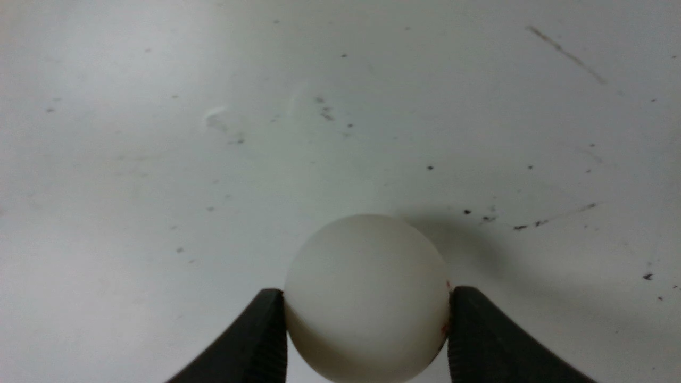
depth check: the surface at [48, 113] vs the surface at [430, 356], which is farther surface at [48, 113]
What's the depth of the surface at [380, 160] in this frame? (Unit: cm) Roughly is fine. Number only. 13
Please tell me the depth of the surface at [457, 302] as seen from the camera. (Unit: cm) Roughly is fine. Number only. 11
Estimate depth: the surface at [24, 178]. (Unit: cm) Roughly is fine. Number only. 15
